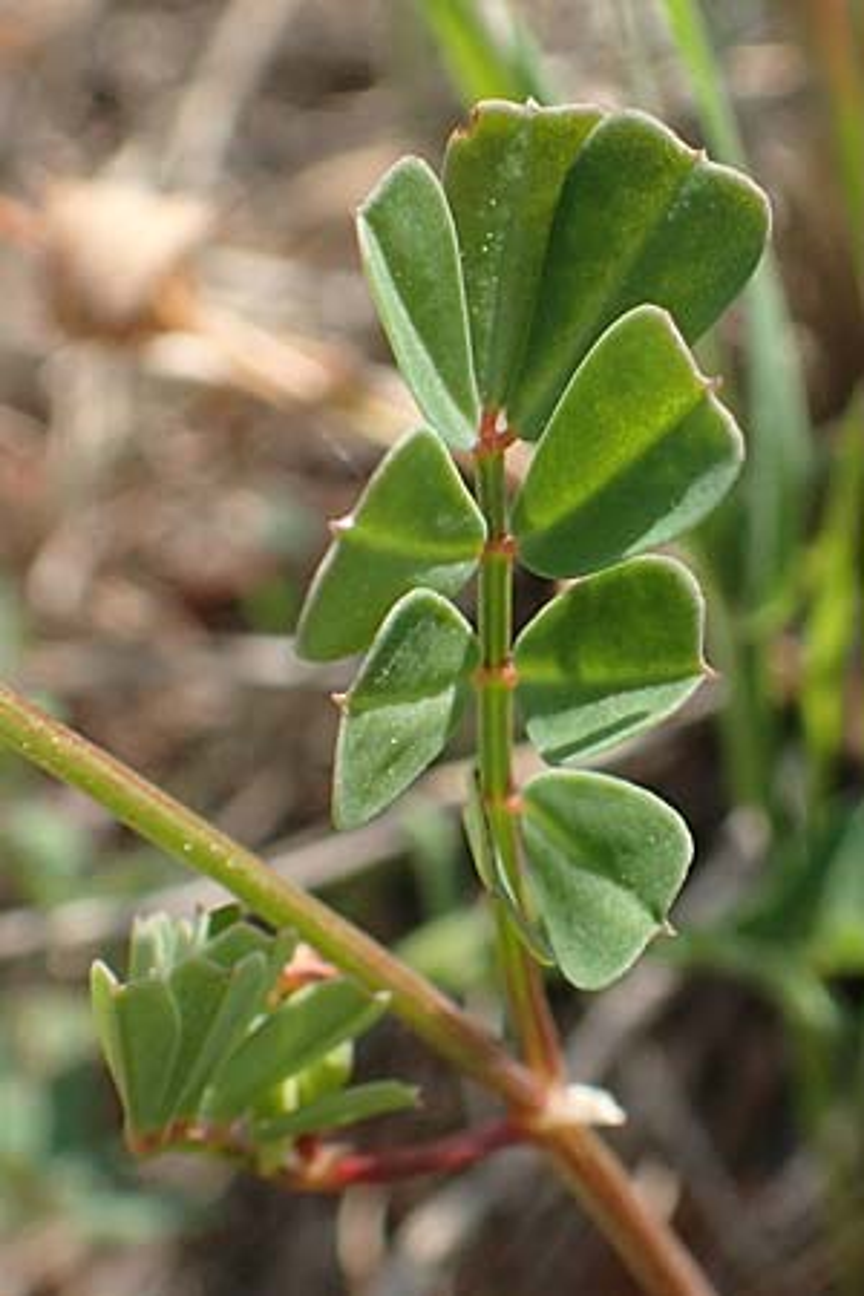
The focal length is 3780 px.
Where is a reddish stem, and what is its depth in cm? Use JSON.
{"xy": [421, 1156], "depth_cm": 10.8}
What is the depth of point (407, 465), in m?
0.091
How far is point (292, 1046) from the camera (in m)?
0.102
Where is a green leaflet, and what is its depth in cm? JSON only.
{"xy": [635, 249], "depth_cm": 9.4}
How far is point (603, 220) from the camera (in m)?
0.094
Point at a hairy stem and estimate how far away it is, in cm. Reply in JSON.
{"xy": [499, 747], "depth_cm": 9.8}
